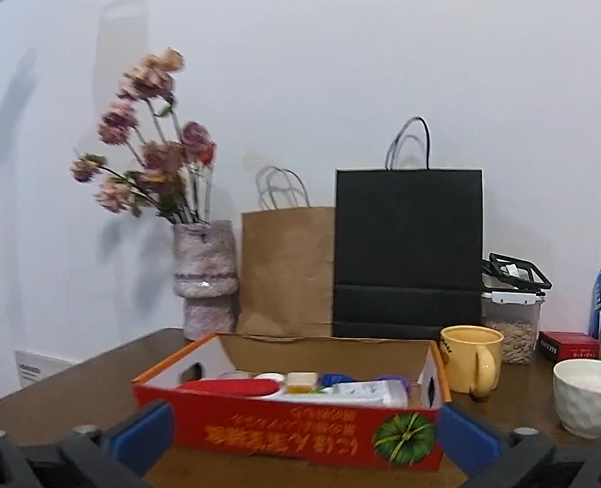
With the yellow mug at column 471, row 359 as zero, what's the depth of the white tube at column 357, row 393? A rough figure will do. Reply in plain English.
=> Something like -7 cm.
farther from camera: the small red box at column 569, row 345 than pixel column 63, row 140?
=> No
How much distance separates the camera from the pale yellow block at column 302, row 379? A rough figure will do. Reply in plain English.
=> The depth is 52 cm.
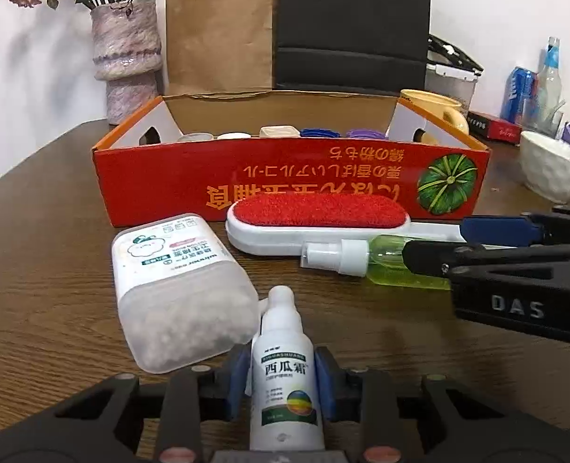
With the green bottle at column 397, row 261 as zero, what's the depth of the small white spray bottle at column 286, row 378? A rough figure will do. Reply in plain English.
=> Something like -8 cm.
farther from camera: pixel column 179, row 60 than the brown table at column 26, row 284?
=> Yes
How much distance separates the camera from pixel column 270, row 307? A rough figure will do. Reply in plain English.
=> The depth is 17 cm.
